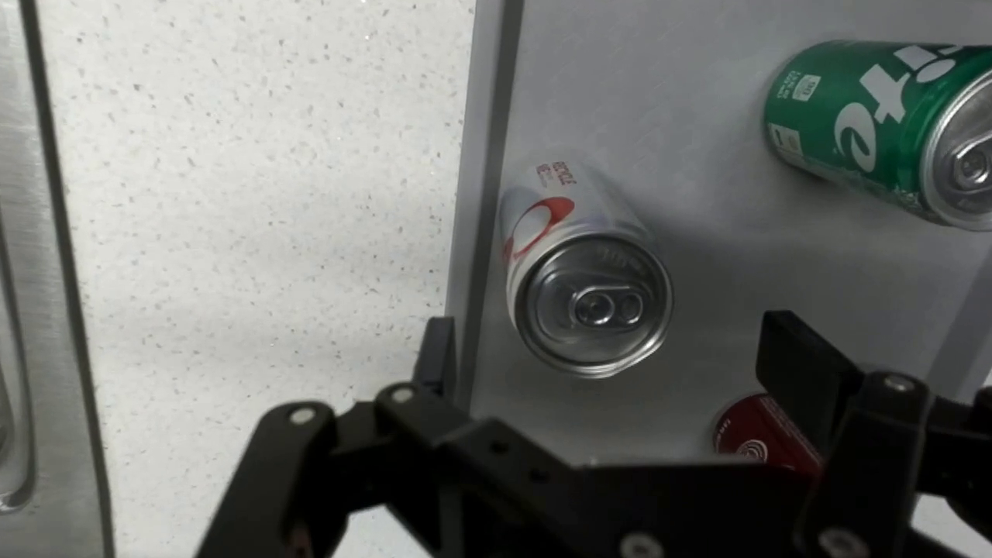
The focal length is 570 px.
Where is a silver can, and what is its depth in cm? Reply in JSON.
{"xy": [577, 214], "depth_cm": 18.7}
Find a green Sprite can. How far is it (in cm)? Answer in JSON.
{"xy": [869, 117], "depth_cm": 19.4}
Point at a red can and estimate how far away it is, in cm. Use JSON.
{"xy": [759, 431], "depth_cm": 30.5}
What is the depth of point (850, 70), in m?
0.212
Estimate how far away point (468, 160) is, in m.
0.255
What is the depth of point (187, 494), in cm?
34.3
